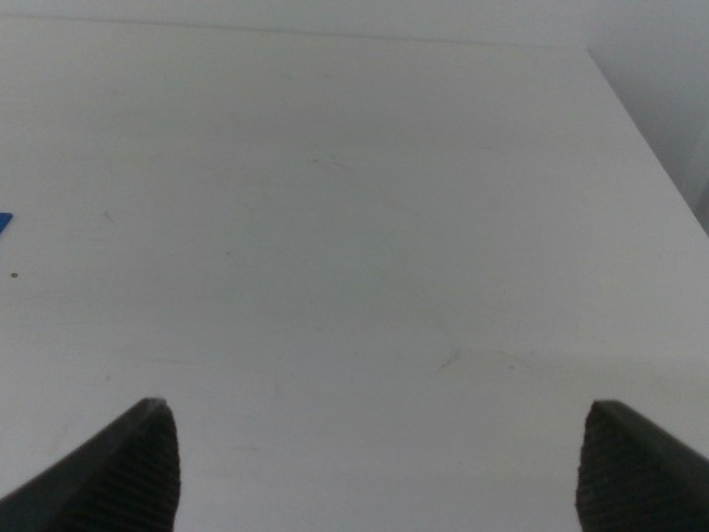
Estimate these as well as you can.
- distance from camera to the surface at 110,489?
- about 8.9 centimetres
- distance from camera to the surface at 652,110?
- about 69.8 centimetres
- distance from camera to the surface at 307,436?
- about 28.0 centimetres
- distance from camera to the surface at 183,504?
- about 25.3 centimetres
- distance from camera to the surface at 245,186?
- about 42.4 centimetres
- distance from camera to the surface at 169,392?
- about 29.4 centimetres
